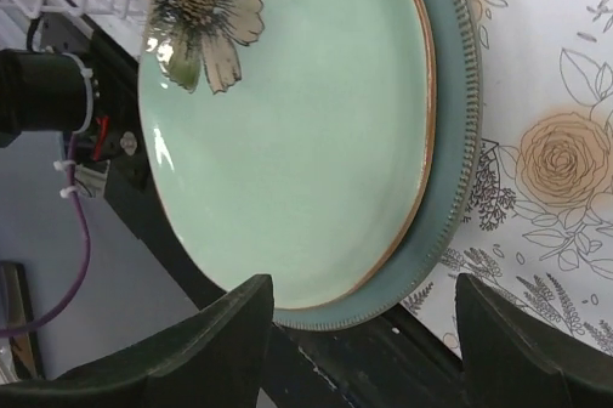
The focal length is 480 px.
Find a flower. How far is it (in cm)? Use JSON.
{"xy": [568, 153], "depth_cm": 19.5}
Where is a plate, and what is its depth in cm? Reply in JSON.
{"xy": [288, 80], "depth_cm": 23.1}
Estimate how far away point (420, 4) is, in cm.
16.8
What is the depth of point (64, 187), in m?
0.478
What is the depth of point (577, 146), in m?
0.193
